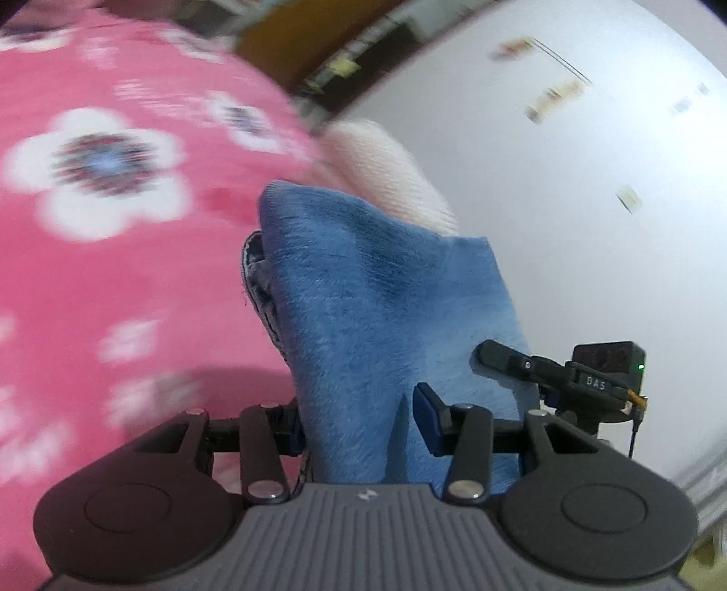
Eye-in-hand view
**Question:** The pink flowered bed sheet located at [114, 237] and the white wall located at [591, 227]: which is further from the camera?
**Answer:** white wall

**Question:** The surface at [238, 178] and the surface at [593, 125]: which is further from the camera?
**Answer:** surface at [593, 125]

**Question:** The surface at [243, 395] and the beige garment located at [386, 173]: which is further from the camera?
**Answer:** beige garment located at [386, 173]

**Question:** The surface at [509, 510] and the surface at [474, 80]: which is further from the camera?
**Answer:** surface at [474, 80]

**Question:** Say the depth of the surface at [240, 567]. [inches] Digits only.
**Answer:** 1.5

